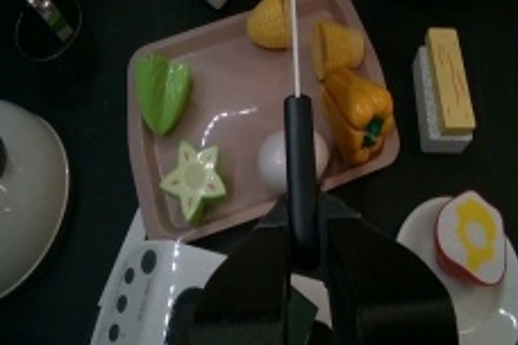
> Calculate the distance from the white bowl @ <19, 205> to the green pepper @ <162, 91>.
4.2 inches
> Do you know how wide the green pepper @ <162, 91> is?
1.4 inches
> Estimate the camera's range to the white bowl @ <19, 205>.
8.9 inches
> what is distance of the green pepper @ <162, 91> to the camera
10.4 inches
